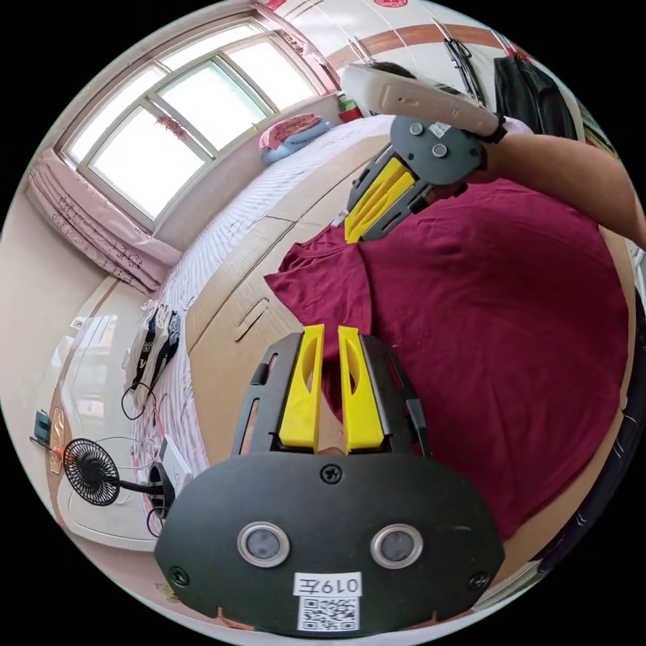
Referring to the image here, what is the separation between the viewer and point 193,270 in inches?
55.35

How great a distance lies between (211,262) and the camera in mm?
1178

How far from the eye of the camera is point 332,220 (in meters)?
0.568

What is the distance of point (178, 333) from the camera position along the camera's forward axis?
953mm

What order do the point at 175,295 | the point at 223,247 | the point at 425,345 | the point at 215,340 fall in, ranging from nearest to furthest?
the point at 425,345 < the point at 215,340 < the point at 223,247 < the point at 175,295

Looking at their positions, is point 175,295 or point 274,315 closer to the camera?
point 274,315

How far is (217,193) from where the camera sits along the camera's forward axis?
215.5 centimetres

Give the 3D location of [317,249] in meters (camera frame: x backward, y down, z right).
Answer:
(-0.523, -0.224, -0.024)

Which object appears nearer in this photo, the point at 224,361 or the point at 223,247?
the point at 224,361

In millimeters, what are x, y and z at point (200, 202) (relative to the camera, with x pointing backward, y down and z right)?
(-2084, -1842, -1847)

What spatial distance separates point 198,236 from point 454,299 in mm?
3063

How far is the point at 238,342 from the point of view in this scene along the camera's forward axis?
53.7 centimetres

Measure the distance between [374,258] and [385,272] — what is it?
2.05 inches

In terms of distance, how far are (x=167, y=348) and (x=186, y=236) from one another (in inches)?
90.50

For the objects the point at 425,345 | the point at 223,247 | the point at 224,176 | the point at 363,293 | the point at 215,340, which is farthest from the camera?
the point at 224,176

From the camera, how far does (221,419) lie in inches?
17.31

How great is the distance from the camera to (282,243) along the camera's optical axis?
0.666 meters

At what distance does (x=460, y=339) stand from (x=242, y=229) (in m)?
1.409

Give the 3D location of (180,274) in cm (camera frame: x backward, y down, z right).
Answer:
(-167.2, -57.5, -159.6)

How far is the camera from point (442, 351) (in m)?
0.251

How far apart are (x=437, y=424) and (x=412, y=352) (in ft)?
0.372

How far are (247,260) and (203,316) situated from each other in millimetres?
332

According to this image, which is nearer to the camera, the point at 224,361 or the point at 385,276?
the point at 385,276
